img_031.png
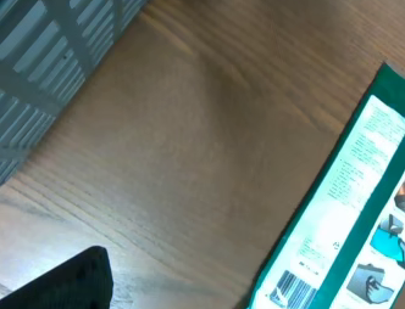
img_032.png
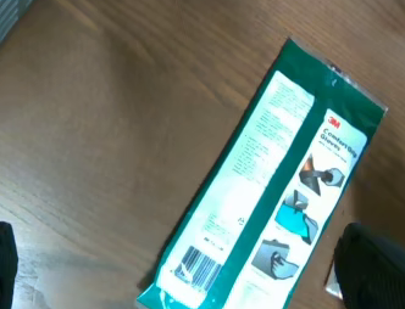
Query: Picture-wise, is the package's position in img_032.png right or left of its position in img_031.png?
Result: left
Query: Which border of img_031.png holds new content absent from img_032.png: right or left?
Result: left
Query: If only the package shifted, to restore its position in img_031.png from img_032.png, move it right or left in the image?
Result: right
